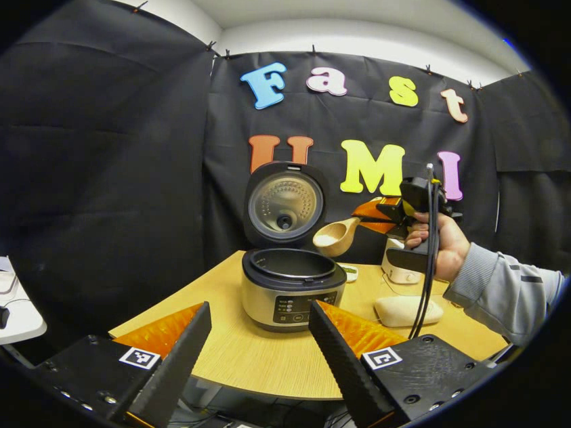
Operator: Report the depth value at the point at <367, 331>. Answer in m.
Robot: Somewhere near 0.100 m.
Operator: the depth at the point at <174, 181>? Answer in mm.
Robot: It's 871 mm away.
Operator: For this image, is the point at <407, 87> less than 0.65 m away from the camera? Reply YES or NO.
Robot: NO
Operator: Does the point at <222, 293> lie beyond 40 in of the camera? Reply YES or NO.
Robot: NO
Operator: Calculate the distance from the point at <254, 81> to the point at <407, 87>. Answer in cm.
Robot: Close to 91.1 cm.
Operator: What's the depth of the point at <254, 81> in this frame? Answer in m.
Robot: The camera is 1.005 m from the point at <254, 81>.
